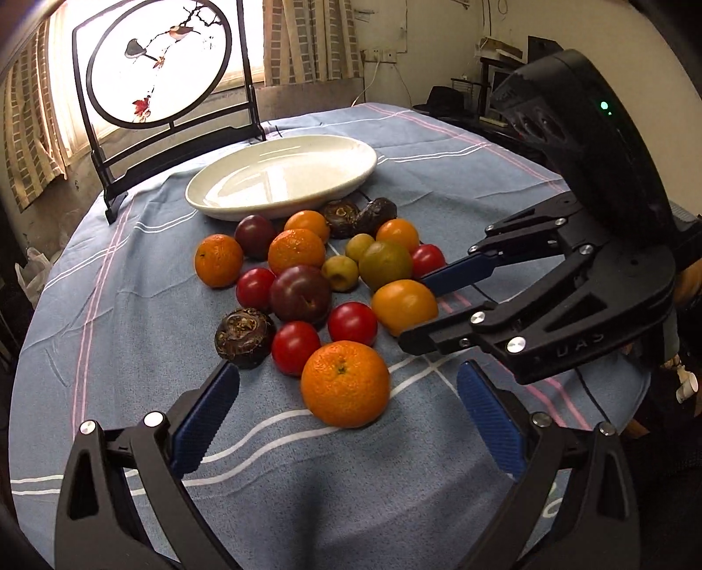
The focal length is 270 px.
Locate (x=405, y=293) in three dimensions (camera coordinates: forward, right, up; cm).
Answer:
(15.6, 3.4, -0.3)

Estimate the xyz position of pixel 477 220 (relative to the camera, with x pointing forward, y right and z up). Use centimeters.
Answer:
(26.1, 14.0, 7.4)

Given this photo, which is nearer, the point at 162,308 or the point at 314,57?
the point at 162,308

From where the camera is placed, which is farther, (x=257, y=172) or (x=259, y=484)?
(x=257, y=172)

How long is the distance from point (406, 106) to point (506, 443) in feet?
5.20

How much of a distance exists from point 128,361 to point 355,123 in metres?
0.66

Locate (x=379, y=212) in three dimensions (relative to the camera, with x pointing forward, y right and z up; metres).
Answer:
(0.219, 0.027, 0.064)

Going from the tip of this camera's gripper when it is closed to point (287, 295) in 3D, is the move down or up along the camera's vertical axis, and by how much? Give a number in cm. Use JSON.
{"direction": "up", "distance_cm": 3.1}

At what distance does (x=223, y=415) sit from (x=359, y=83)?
4.715 ft

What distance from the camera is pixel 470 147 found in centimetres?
43.0

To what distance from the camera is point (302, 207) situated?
251 mm

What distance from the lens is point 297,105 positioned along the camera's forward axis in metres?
1.04

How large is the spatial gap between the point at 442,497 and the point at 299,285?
0.478 ft

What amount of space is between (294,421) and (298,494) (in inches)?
1.62

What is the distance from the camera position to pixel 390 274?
177 millimetres

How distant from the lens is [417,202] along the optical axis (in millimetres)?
280

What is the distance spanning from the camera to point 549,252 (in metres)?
0.12

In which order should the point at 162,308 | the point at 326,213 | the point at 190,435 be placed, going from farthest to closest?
the point at 326,213 > the point at 162,308 > the point at 190,435

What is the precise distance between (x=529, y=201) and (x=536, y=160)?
0.87 m

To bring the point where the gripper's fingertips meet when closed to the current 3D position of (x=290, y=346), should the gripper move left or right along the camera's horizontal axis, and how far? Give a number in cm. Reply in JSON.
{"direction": "left", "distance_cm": 3.1}

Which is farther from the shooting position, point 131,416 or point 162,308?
point 162,308

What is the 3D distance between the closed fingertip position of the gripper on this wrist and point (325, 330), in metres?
0.05

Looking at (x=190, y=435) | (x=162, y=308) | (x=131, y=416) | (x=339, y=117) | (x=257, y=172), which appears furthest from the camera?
(x=339, y=117)

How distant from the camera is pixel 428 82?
115.3 cm

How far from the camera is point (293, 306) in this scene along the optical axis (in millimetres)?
162

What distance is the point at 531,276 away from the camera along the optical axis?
0.20 metres

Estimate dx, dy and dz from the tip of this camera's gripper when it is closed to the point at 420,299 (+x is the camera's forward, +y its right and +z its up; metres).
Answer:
(0.024, 0.043, 0.028)
